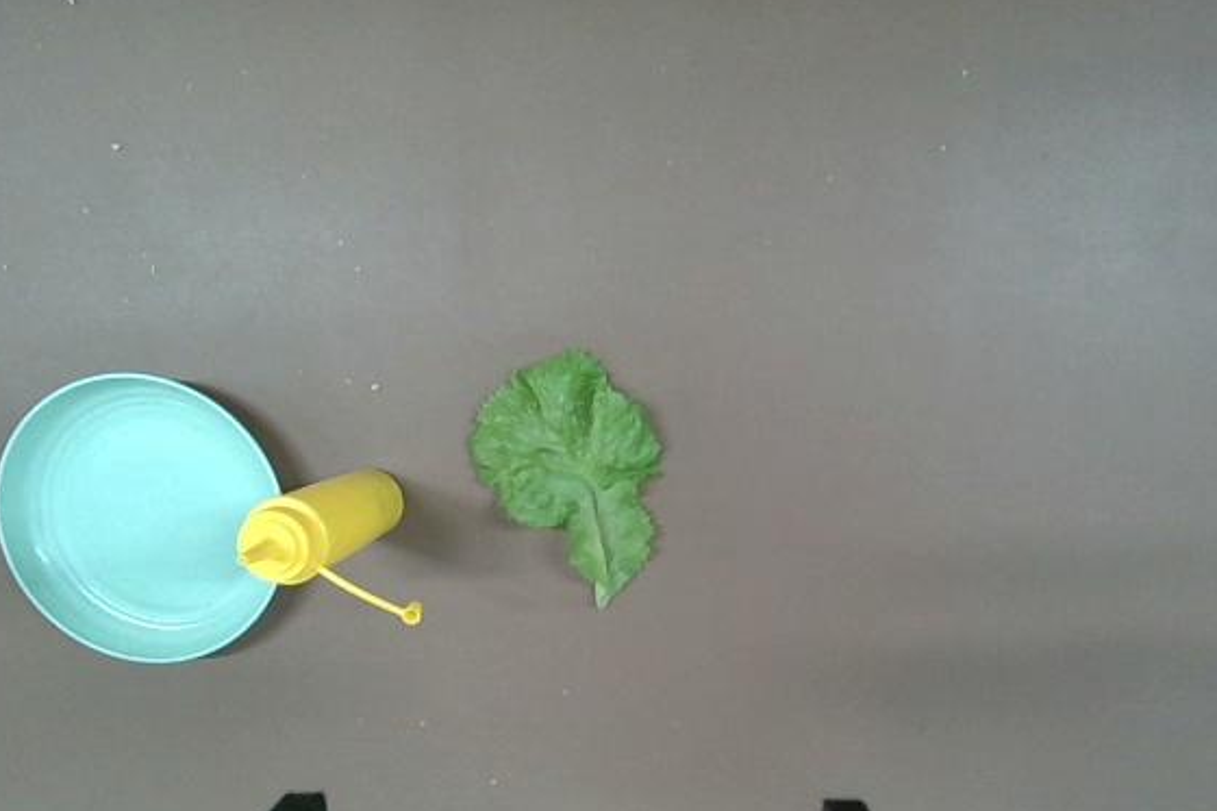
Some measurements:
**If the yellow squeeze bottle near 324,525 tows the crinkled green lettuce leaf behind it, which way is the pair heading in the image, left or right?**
left

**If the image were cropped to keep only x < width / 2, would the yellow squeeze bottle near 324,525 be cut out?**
no

